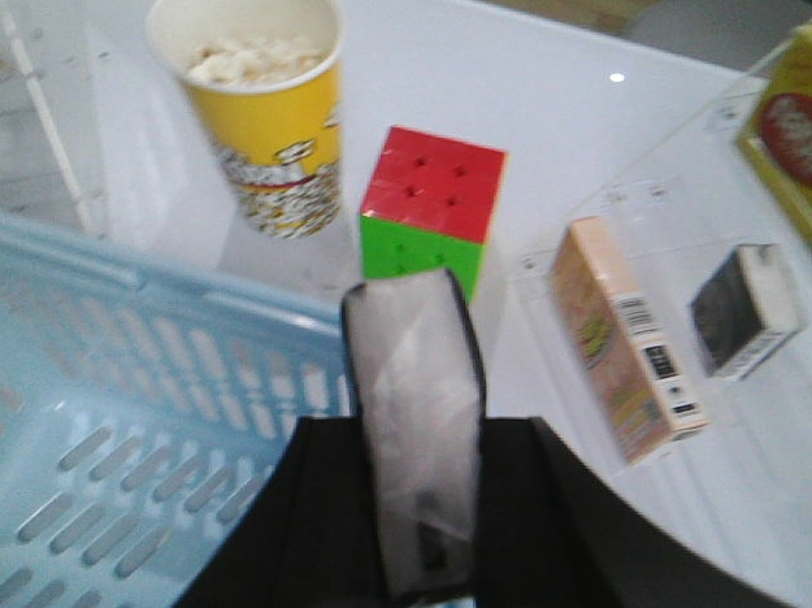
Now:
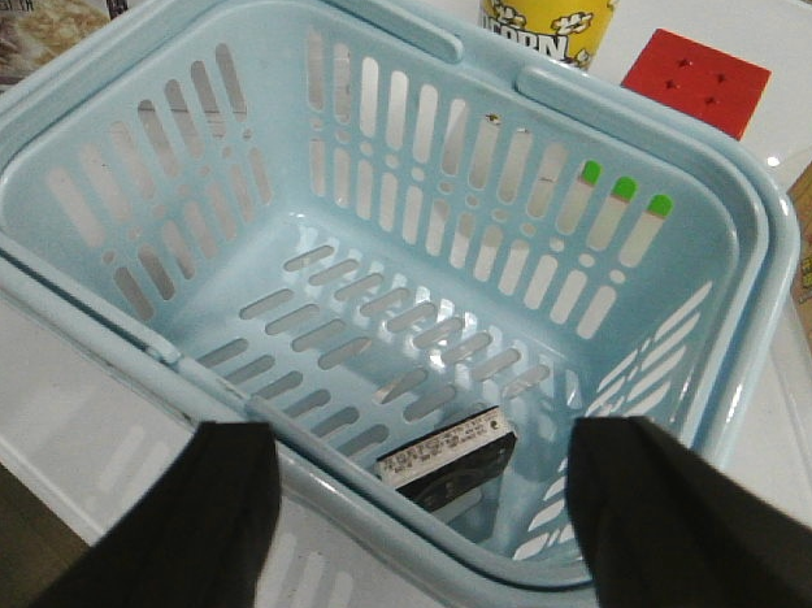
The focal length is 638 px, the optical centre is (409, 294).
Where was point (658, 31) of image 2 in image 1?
[392, 130]
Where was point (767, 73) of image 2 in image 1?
[502, 155]
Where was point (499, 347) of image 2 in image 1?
hidden
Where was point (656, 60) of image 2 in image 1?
[394, 164]
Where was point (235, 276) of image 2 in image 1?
[5, 495]
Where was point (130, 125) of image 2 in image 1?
out of view
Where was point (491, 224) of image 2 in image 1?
[248, 401]
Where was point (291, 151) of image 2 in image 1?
[27, 356]
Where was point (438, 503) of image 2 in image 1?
out of view
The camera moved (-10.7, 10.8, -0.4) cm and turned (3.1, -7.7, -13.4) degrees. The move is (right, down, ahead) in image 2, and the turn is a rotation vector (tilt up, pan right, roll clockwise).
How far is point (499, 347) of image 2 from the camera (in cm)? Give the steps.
In image 1: hidden, so can't triangulate
Depth ≈ 42.8 cm
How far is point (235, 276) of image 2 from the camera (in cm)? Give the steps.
In image 1: (5, 495)
Lens distortion: small
Without the rotation = (5, 495) rotated by (-3.1, 7.7, 13.4) degrees = (75, 432)
Parallax in x = 75 - 235 = -160 px
Pixels from centre = 75 - 409 = -334 px
Depth = (focal length * move right - pixels from centre * move ahead) / parallax = (638 * (-10.7) - (-334) * (-0.4)) / (-160) = (-6826.6 - 133.6) / (-160) = -6960.2 / (-160) = 43.5 cm
